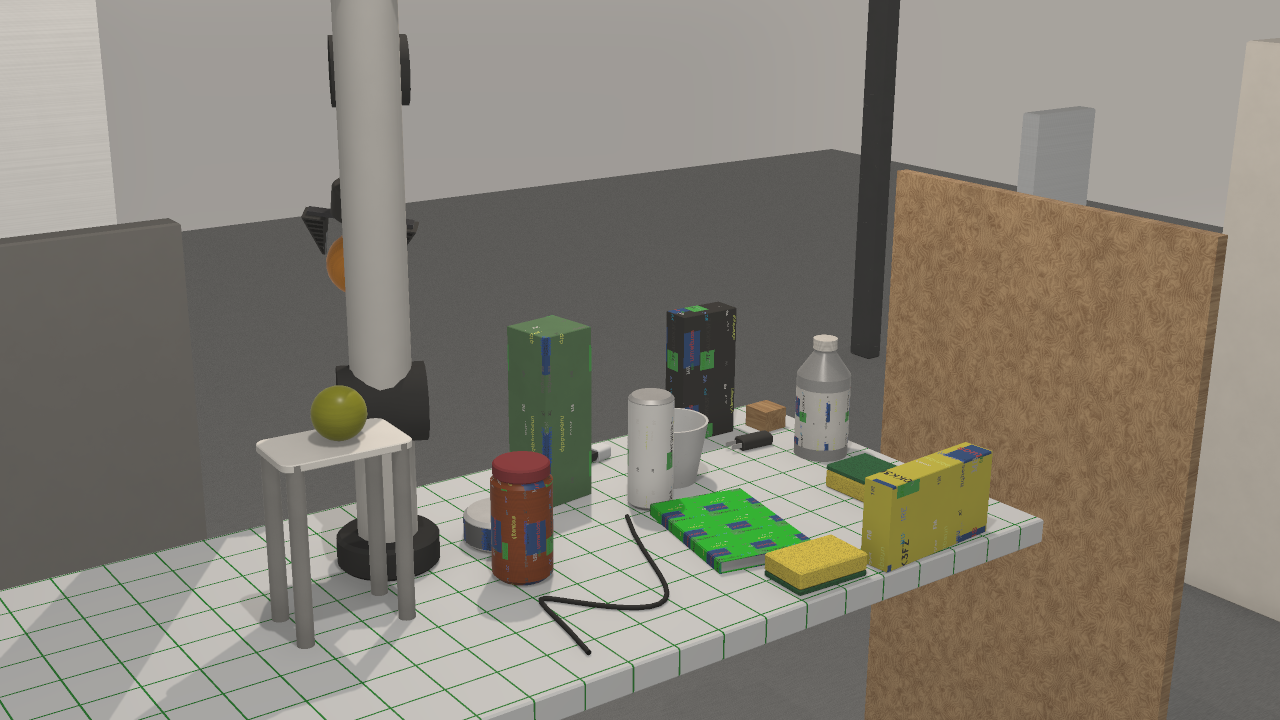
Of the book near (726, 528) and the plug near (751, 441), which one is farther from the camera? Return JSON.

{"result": "plug"}

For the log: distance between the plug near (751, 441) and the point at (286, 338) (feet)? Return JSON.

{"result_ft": 9.7}

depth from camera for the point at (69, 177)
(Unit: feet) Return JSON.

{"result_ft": 8.9}

